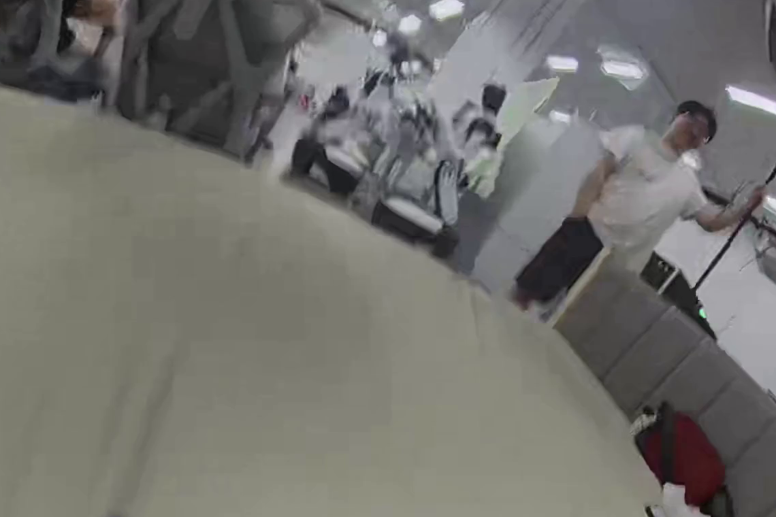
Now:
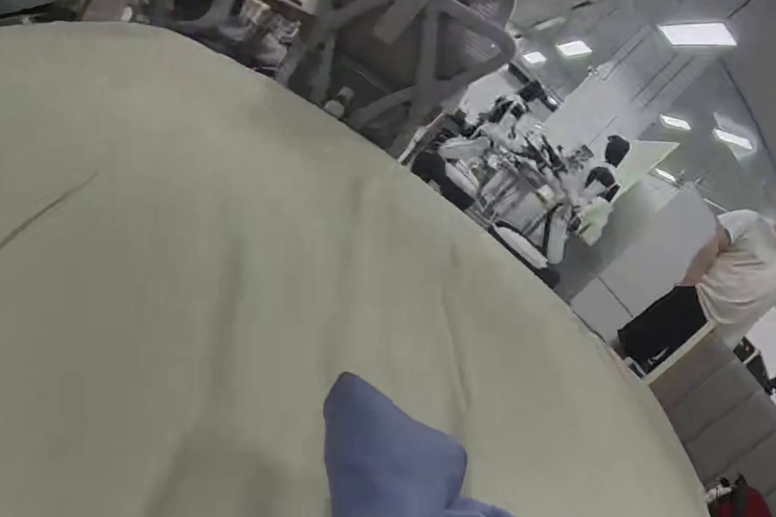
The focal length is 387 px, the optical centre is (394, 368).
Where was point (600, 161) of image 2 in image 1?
[479, 112]
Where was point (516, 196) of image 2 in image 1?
[401, 165]
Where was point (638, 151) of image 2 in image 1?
[519, 95]
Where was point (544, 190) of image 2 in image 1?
[430, 152]
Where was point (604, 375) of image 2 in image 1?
[473, 327]
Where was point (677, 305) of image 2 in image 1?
[570, 238]
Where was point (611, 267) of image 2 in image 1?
[510, 214]
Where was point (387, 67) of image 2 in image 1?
[204, 64]
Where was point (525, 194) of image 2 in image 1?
[410, 161]
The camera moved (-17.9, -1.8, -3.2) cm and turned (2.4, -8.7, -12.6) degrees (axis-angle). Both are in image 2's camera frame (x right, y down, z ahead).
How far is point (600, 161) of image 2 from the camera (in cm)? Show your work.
Same point in image 1: (479, 112)
Lens distortion: too large to triangulate
Depth by eye ≈ 245.1 cm
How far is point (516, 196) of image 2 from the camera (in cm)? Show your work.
Same point in image 1: (401, 165)
Lens distortion: too large to triangulate
Depth by eye ≈ 346.8 cm
